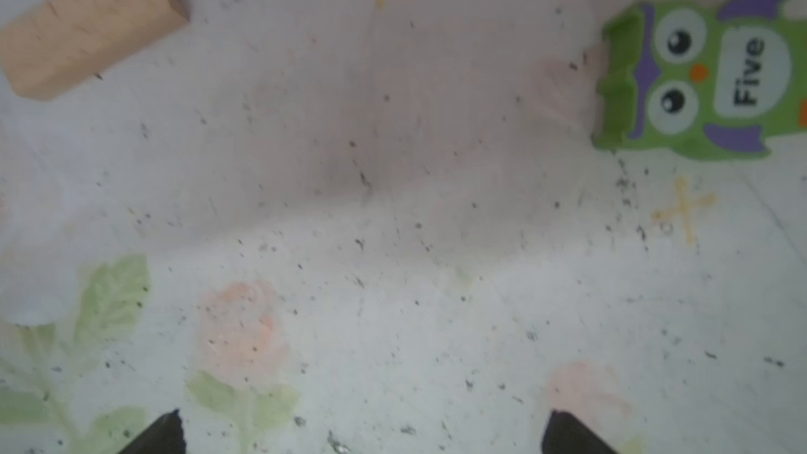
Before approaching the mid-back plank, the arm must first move 10.6 cm left and 8.7 cm up.
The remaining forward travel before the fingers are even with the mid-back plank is 10.2 cm.
